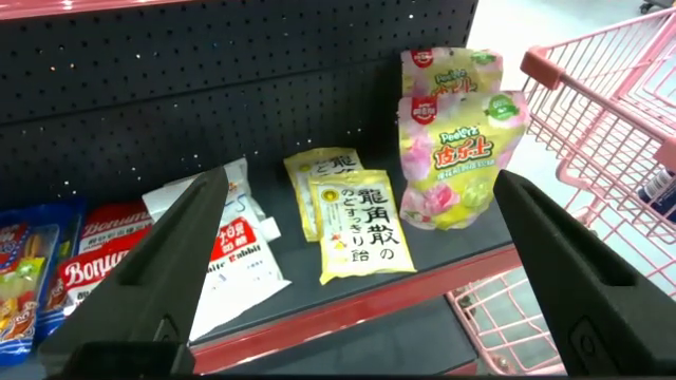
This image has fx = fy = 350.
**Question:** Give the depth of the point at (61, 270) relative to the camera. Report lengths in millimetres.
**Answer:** 445 millimetres

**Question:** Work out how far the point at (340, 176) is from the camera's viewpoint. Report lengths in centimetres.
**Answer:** 57.8 centimetres

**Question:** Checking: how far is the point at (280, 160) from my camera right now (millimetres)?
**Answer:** 632 millimetres

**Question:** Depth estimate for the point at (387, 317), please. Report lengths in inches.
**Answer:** 32.7 inches

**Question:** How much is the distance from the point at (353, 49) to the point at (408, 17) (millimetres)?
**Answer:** 96 millimetres

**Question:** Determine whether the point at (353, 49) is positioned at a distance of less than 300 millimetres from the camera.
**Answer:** no

